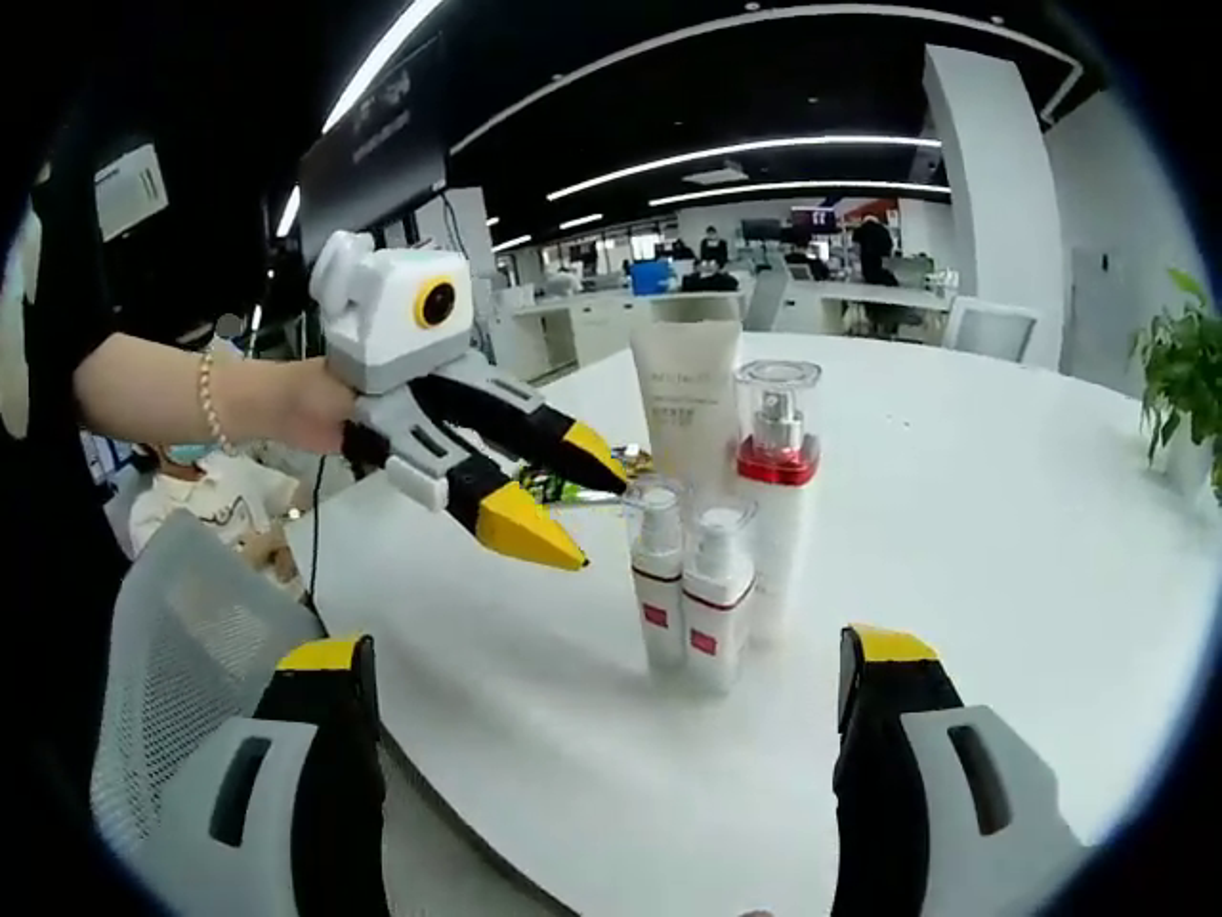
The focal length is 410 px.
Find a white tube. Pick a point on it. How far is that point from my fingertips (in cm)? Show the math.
Where the fingertips would meet: pixel (638, 624), depth ≈ 12.8 cm
White tube: pixel (684, 362), depth ≈ 19.3 cm
Forward = object depth - fingertip depth = 19.3 - 12.8 = 6.5 cm
Right of the fingertips ≈ 2.8 cm
Down from the fingertips ≈ -10.4 cm
Distance = √(forward² + right² + down²) = √(6.5² + 2.8² + (-10.4)²) = 12.6 cm
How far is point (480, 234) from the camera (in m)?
4.33
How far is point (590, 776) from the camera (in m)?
0.17
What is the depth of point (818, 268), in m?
3.65
